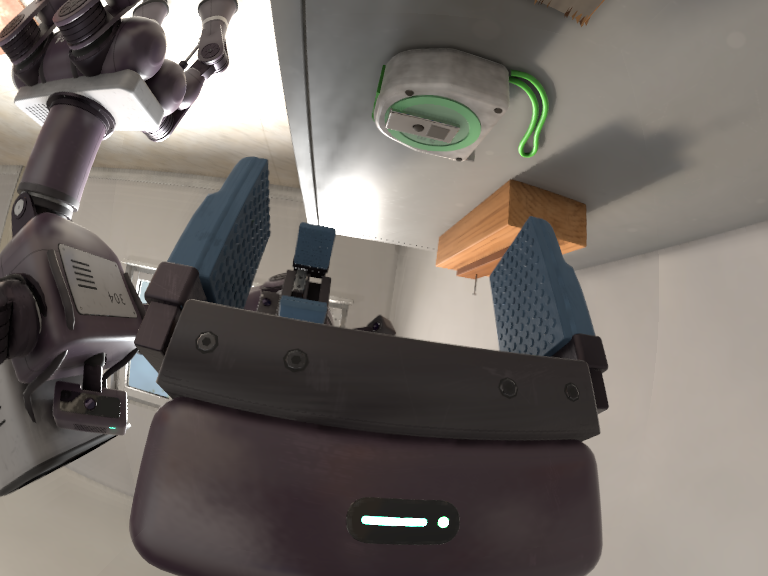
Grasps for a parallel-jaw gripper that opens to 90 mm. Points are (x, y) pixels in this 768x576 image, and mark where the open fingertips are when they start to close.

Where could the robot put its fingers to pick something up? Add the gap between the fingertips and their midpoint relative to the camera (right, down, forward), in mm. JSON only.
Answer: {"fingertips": [[368, 100], [513, 101]], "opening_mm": 89, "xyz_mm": [33, -114, 188]}

